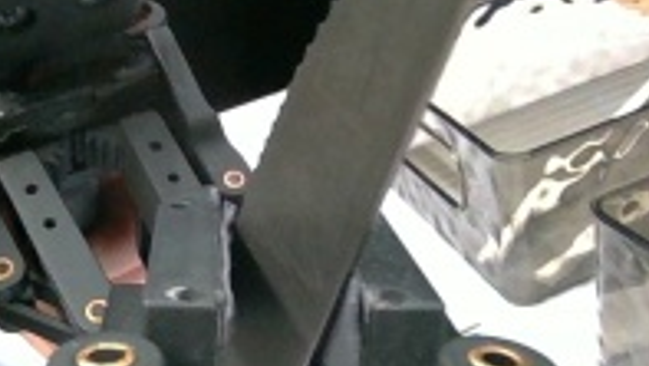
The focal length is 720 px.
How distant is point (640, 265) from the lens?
9.20 inches

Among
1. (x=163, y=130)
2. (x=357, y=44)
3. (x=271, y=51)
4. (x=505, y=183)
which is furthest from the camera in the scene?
(x=271, y=51)

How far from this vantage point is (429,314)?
77 millimetres

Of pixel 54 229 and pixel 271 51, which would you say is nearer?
pixel 54 229

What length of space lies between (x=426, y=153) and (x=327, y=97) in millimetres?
289

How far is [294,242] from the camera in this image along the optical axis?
0.302 ft

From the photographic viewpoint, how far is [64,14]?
0.509 feet

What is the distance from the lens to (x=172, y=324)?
0.236 feet

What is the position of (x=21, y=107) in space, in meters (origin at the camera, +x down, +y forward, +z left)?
(-0.018, 0.159, 0.071)

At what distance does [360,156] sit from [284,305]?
2.6 centimetres

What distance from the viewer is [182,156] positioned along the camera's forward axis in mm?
170

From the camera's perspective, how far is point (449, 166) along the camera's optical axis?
0.36m

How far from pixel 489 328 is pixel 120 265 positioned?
0.18m

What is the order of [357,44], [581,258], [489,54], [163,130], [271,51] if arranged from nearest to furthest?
[357,44]
[163,130]
[581,258]
[489,54]
[271,51]

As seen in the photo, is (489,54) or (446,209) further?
(489,54)

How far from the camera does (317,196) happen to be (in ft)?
0.28

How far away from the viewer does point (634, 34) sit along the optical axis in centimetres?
47.7

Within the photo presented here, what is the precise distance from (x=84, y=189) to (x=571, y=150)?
186 mm

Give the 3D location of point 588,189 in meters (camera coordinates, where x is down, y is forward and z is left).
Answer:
(0.003, 0.301, -0.100)

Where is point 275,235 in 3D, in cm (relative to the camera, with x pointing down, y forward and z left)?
(0.7, 9.6, 0.7)

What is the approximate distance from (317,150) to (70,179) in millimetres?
110

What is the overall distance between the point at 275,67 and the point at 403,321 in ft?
3.61

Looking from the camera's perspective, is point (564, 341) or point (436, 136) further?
point (436, 136)
